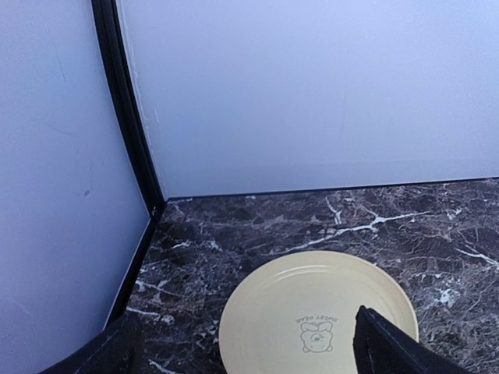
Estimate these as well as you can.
left shift needed to align gripper with the cream plate @ <288, 321>? (yes/no)
No.
After going 0.2 m forward, am I still short of the cream plate @ <288, 321>? (yes/no)
No.
